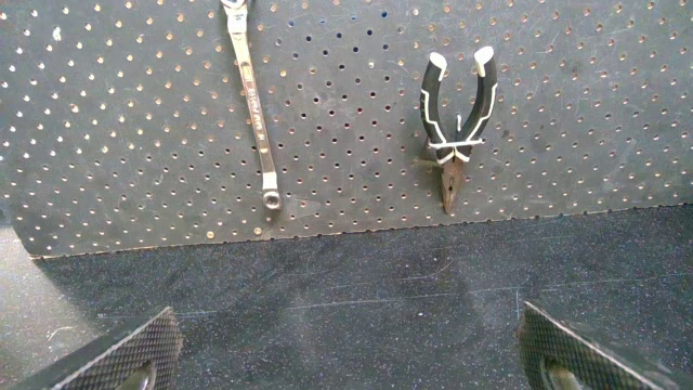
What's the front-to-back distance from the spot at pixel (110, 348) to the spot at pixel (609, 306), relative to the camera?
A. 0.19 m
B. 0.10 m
A. 0.19 m
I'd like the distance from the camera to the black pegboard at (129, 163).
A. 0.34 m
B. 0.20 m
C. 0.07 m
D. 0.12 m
A. 0.34 m
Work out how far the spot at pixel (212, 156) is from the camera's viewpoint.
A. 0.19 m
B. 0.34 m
B. 0.34 m
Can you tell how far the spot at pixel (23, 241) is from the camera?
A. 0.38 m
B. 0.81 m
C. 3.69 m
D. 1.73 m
A. 0.38 m
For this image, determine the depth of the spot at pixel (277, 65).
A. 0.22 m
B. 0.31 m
B. 0.31 m
